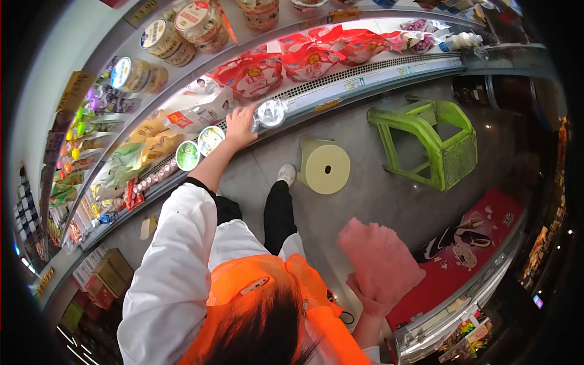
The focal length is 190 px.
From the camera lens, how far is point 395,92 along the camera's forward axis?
1.016 metres

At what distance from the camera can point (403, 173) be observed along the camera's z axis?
0.950 meters

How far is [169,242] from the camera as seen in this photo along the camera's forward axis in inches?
6.99

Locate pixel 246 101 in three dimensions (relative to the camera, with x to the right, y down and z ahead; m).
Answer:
(-0.179, -0.297, 0.630)

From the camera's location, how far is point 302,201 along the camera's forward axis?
1.209 metres

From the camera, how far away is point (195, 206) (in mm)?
246

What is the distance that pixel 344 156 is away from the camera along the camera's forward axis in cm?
89.3

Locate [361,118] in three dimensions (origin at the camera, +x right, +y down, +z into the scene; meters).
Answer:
(0.408, -0.385, 1.039)

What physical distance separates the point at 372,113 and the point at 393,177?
0.485 metres

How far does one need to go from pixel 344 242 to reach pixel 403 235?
1.380 meters

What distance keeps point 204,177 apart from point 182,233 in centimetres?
14.9

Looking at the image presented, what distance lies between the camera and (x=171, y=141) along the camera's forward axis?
22.68 inches

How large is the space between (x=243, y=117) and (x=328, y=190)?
613mm

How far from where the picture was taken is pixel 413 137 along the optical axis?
3.582 ft

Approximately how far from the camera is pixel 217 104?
1.795 ft

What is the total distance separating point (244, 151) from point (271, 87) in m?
0.484

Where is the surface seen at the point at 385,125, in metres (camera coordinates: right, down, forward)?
(0.498, -0.306, 0.908)
